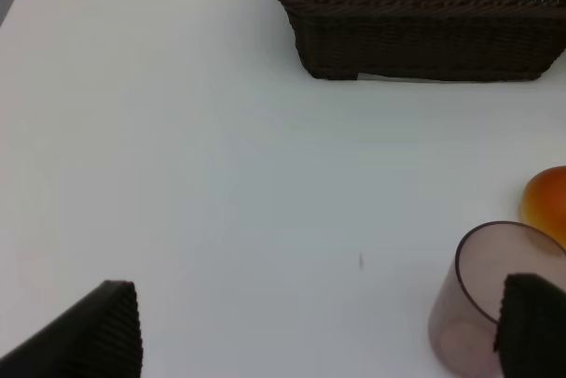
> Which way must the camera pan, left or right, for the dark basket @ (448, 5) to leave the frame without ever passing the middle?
Left
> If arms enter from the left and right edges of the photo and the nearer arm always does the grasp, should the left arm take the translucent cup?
No
